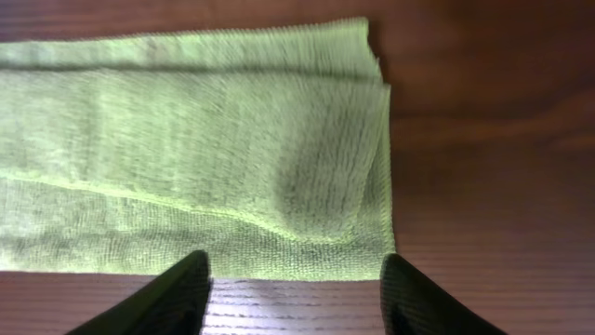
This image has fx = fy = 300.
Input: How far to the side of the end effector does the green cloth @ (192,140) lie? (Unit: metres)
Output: 0.055 m left
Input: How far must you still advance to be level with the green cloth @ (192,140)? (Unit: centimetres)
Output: Roughly 8.0 cm
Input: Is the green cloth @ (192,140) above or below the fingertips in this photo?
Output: Above
